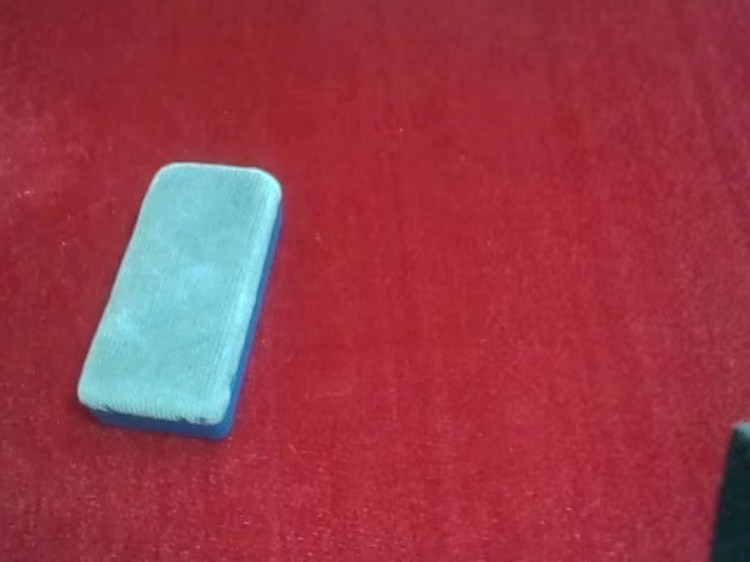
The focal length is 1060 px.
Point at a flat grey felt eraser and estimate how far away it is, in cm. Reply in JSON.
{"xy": [181, 296], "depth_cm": 40.0}
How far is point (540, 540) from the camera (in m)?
0.365
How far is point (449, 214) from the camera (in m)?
0.445
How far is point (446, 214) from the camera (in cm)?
44.5
